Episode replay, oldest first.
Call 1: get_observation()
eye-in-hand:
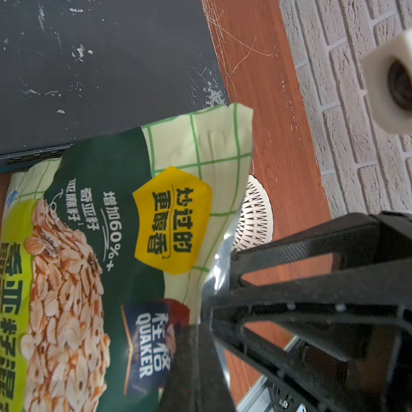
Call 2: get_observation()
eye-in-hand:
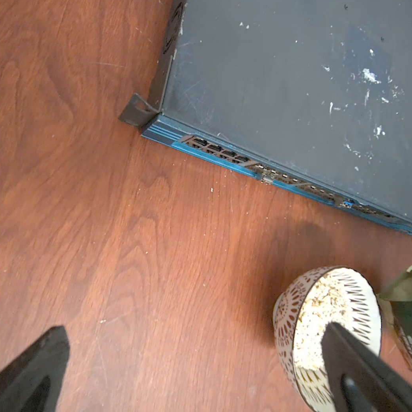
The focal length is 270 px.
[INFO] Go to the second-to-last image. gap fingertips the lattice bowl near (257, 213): 11.7 inches
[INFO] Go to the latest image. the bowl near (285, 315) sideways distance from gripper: right: 2.9 inches
